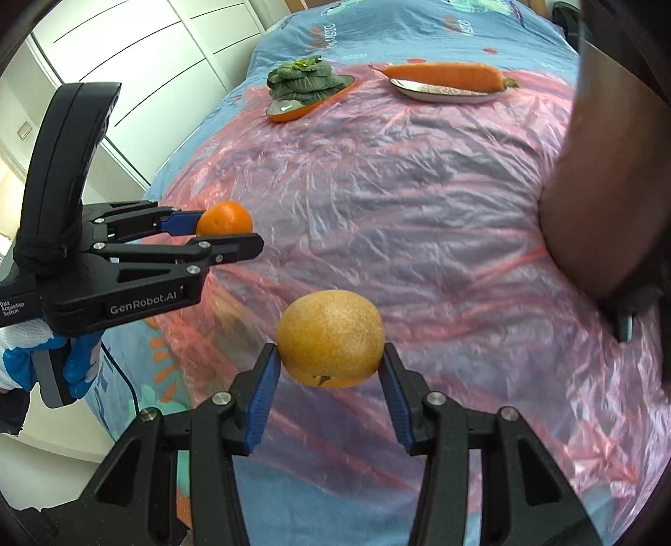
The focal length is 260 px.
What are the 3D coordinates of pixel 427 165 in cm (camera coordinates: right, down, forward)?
(9.1, -10.6, 20.7)

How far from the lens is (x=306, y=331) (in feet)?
0.329

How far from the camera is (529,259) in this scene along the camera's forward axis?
0.467ft

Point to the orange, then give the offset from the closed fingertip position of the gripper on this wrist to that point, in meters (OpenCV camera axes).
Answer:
(224, 219), offset (-0.069, -0.077, 0.026)

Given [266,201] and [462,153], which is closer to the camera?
[462,153]

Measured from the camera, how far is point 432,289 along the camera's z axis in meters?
0.160

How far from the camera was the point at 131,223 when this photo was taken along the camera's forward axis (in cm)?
13.3

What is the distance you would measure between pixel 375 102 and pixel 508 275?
30.1cm

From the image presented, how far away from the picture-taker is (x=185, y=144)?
22.07 inches

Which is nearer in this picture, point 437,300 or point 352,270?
point 437,300

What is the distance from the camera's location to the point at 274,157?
0.309 m

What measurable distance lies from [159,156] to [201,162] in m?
0.720

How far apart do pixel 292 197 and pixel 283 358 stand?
186 mm

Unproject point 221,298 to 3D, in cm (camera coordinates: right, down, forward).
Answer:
(-9.7, 1.6, 22.1)

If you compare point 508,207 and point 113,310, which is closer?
point 113,310

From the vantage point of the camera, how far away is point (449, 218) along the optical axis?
0.582 feet

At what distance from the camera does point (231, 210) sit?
6.26 inches

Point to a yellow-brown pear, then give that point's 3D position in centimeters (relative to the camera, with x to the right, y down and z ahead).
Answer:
(331, 336), at (0.1, 2.1, 9.7)

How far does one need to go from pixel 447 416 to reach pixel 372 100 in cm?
38.7
